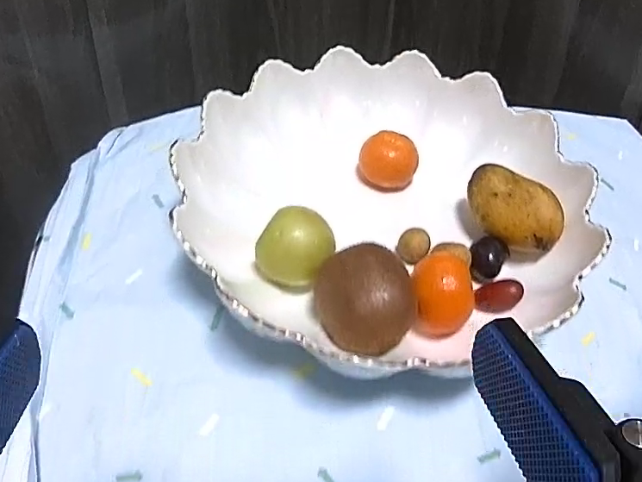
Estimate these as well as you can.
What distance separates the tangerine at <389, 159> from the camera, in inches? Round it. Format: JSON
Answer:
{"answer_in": 15}
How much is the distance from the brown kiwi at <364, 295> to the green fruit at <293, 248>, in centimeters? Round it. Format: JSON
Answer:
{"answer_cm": 6}
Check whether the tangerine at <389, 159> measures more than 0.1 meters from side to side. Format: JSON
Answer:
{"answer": false}
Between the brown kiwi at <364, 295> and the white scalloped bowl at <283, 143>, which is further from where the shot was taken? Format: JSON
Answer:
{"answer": "white scalloped bowl"}
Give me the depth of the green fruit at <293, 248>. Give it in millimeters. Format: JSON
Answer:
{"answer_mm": 301}
